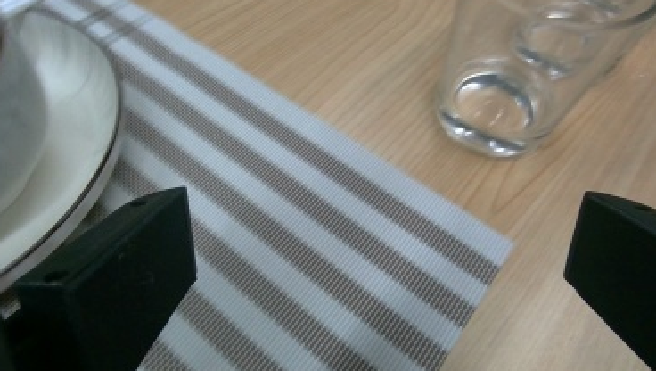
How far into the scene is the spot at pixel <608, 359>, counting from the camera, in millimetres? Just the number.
150
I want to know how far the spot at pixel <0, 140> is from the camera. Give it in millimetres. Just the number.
138
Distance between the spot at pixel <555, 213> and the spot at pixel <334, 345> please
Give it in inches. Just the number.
4.9
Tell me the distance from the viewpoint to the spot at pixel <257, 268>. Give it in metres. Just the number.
0.175
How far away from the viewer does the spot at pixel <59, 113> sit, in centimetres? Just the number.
20.7
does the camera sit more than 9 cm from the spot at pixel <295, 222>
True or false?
True
